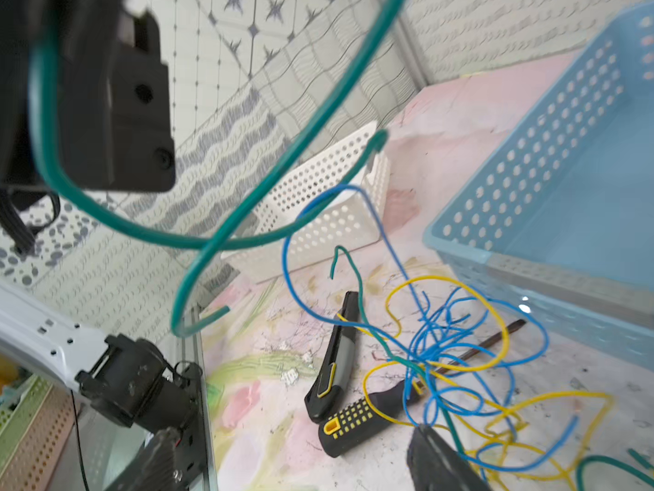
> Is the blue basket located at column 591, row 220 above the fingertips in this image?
yes
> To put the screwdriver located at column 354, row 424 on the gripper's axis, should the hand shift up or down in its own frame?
down
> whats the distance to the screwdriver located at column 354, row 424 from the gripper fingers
7.2 in
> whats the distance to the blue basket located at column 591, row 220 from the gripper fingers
12.5 in
